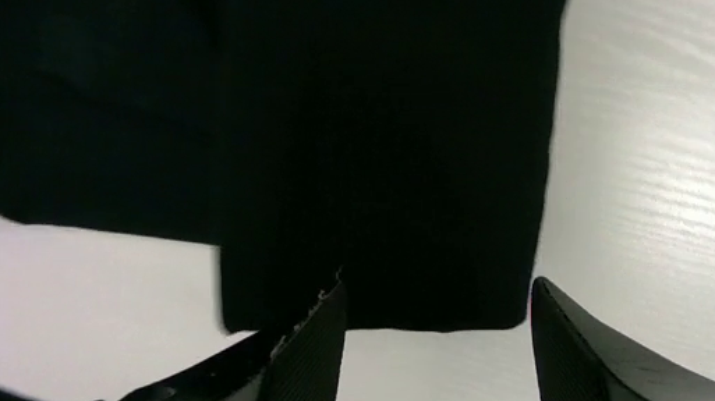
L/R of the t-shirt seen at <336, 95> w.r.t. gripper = left
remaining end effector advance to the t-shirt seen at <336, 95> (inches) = 3
